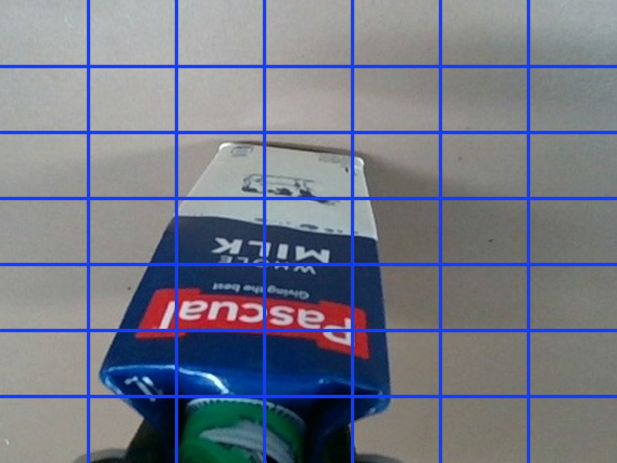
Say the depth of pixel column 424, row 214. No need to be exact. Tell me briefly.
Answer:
It's roughly 327 mm from the lens.
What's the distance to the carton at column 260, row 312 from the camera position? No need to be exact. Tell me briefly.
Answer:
The carton at column 260, row 312 sits about 141 mm away.
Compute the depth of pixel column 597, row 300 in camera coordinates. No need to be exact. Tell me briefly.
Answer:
Maybe 343 mm.
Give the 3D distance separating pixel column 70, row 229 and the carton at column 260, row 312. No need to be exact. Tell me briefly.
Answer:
Estimated: 233 mm.
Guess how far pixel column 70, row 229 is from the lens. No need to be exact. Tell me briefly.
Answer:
Maybe 334 mm.
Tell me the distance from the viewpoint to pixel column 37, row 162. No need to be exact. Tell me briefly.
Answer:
Roughly 321 mm.
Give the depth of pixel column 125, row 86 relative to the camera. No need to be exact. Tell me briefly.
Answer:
About 306 mm.
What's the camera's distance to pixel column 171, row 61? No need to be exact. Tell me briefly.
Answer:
I'd estimate 301 mm.
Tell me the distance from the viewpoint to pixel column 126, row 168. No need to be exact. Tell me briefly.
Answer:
Somewhere near 321 mm.
